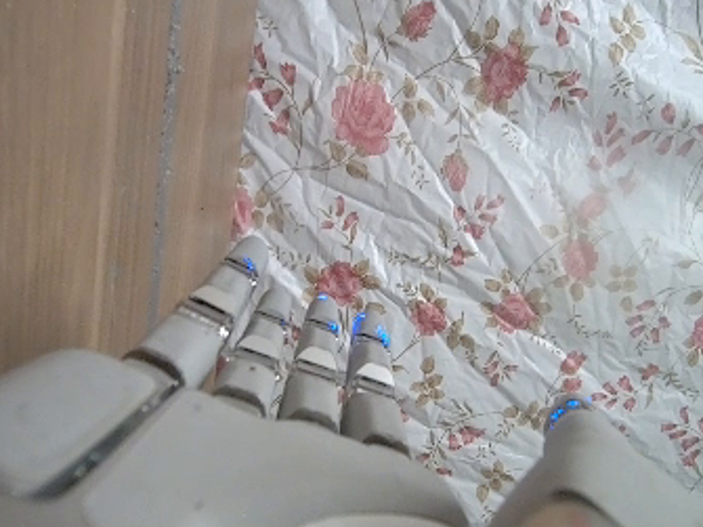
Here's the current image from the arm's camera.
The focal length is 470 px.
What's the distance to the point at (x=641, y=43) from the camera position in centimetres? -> 58.2
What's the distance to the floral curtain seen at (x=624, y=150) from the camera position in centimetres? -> 60.4
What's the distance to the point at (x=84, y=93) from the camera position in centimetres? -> 22.0
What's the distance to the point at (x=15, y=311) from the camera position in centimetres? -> 18.5
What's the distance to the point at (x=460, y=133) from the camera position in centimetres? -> 59.3
